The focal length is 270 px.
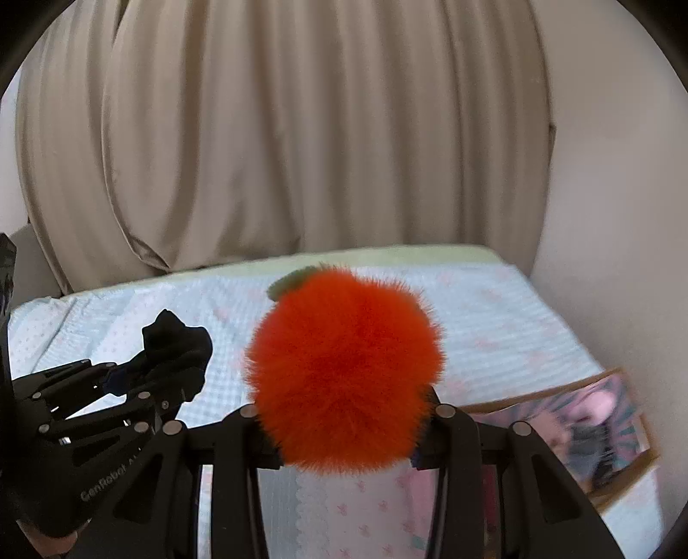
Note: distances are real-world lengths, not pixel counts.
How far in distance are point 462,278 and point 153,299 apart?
2.634ft

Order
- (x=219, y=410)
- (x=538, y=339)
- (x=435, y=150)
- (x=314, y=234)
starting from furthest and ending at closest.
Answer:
1. (x=314, y=234)
2. (x=435, y=150)
3. (x=538, y=339)
4. (x=219, y=410)

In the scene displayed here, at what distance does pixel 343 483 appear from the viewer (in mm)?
254

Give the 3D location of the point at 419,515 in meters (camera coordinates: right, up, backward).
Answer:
(0.082, -0.243, -0.206)

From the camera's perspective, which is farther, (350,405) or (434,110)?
(434,110)

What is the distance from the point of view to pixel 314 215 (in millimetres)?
717

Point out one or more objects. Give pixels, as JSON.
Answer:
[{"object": "cardboard box", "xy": [602, 413]}]

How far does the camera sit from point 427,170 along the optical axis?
2.143 feet

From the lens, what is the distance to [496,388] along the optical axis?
12.90 inches

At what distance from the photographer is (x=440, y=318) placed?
0.467m

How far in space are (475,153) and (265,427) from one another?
2.669 feet

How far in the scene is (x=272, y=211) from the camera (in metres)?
0.705

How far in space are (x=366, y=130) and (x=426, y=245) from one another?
1.277 ft

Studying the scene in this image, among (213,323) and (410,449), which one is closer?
(410,449)

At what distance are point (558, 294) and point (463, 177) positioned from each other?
17.41 inches

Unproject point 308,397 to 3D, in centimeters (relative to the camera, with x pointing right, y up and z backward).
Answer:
(-1.0, -2.8, -6.7)

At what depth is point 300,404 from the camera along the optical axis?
67 millimetres

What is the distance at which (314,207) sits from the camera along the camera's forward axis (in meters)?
0.704
